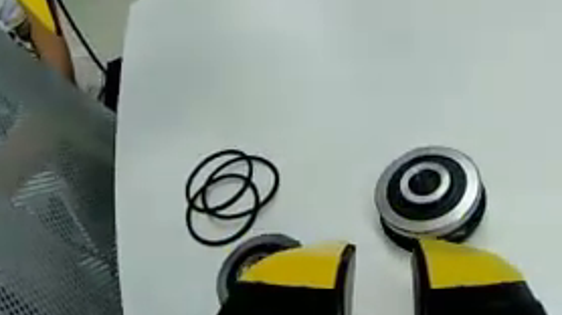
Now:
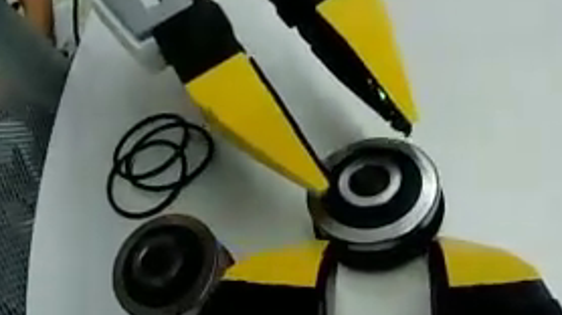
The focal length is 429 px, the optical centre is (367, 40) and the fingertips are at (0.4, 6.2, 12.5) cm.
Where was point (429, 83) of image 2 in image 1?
[454, 94]
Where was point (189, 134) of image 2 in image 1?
[253, 165]
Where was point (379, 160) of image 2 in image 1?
[430, 164]
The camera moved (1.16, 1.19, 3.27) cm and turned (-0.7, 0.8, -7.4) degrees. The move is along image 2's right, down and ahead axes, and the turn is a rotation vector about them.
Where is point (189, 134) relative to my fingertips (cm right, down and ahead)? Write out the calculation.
Match in image 1: (253, 165)
Lens distortion: too large to triangulate
Depth by eye ≈ 18.9 cm
Right of the camera ≈ -8.5 cm
Down from the camera ≈ 4.5 cm
From the fingertips = (right, down, depth) - fingertips = (-8.5, 4.5, 18.9) - (0.4, 6.2, 12.5) = (-8.9, -1.7, 6.4) cm
Would closing now pinch that exact spot? no
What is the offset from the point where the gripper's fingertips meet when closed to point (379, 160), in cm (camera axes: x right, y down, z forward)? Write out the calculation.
Match in image 1: (430, 164)
Lens distortion: small
Corrected for the turn = (430, 164) rotated by (0.7, -0.8, 7.4) degrees = (408, 165)
Disparity in x = 408 - 379 = 29 px
Pixels from centre = 408 - 367 = 41 px
Depth = (focal length × move right - pixels from centre × move ahead) / disparity = (429 × 1.16 - 41 × 3.27) / 29 = (497.64 - 134.07) / 29 = 363.57 / 29 = 12.5 cm
Right of the camera = (x - centre x) × depth / focal length = (379 - 367) × 12.5 / 429 = 0.3 cm
Down from the camera = (y - centre y) × depth / focal length = (160 - 40) × 12.5 / 429 = 3.5 cm
From the fingertips = (right, down, depth) - fingertips = (0.3, 3.5, 12.5) - (0.4, 6.2, 12.5) = (-0.1, -2.7, 0.0) cm
Would closing now pinch that exact spot? no
